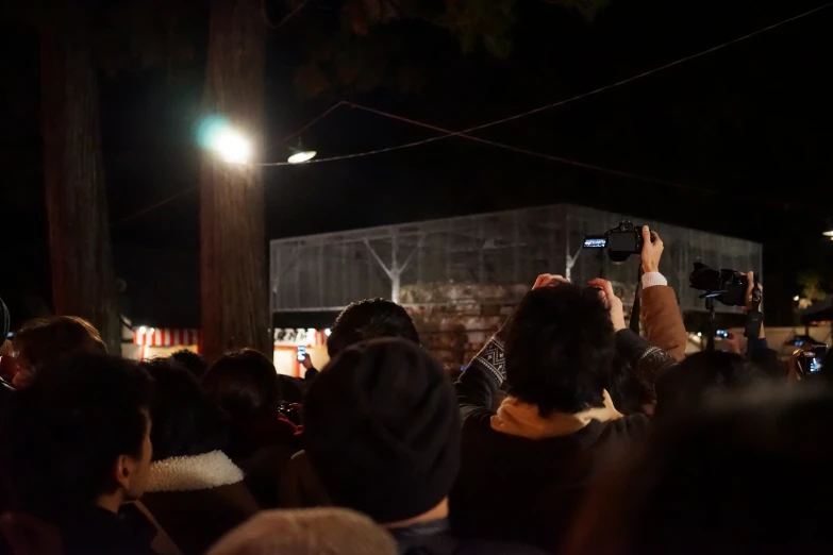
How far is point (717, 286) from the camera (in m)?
3.930
